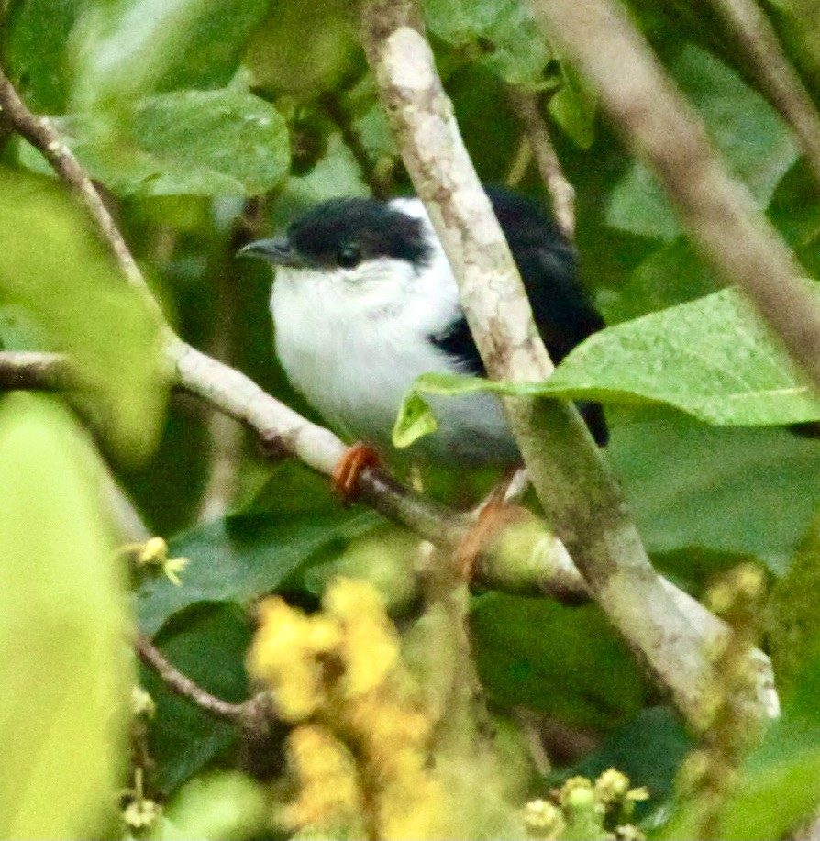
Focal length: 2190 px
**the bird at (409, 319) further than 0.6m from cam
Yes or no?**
No

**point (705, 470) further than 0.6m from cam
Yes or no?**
No

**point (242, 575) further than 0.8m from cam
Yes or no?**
No

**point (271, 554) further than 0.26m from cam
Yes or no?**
Yes

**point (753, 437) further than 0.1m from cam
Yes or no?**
Yes

